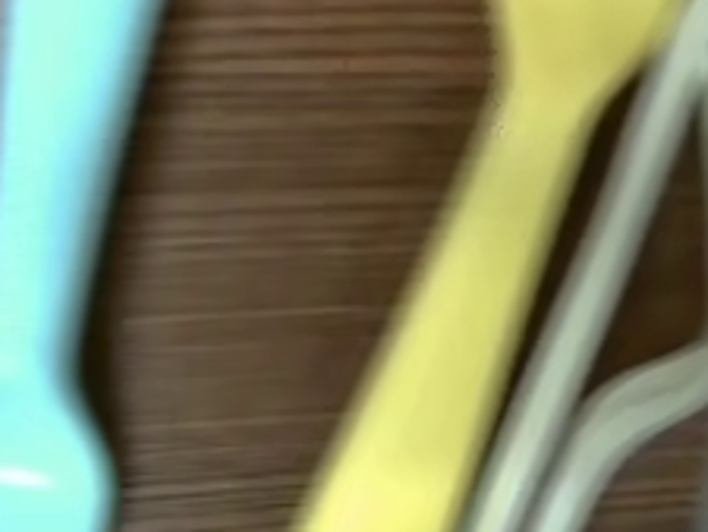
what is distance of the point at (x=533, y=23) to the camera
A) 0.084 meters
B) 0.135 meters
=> B) 0.135 meters
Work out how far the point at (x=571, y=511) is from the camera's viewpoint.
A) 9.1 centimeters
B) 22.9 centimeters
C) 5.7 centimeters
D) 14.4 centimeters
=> D) 14.4 centimeters
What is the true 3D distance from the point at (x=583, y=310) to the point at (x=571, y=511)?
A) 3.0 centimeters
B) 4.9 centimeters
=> A) 3.0 centimeters
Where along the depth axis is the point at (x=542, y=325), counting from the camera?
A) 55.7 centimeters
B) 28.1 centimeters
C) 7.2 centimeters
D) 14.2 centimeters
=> D) 14.2 centimeters
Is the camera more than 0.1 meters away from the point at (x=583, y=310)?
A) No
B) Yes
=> B) Yes
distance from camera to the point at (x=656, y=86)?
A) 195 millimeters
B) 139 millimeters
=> B) 139 millimeters
